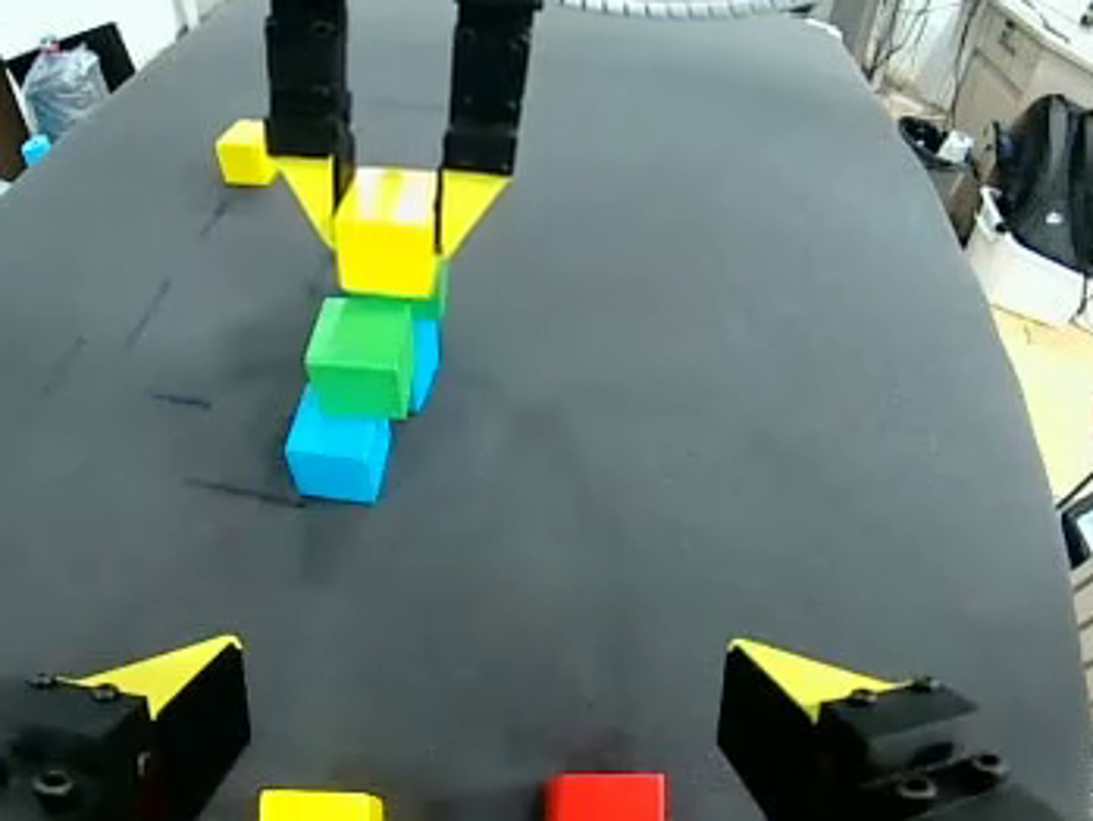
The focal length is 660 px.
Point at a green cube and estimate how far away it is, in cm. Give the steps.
Position in the image: (364, 333)
Endpoints: (356, 416), (362, 297)
Size in the image = sqrt((362 - 356)^2 + (416 - 297)^2) = 119 px
Actual size: about 4.0 cm
Distance = focal length * actual size / size in the image = 660 * 4.0 / 119 = 22.2 cm
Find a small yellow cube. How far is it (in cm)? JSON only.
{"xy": [245, 161], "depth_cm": 35.2}
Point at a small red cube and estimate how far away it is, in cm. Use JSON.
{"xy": [609, 819], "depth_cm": 14.7}
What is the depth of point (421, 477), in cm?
24.6
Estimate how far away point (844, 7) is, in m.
2.111
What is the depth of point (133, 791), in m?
0.062
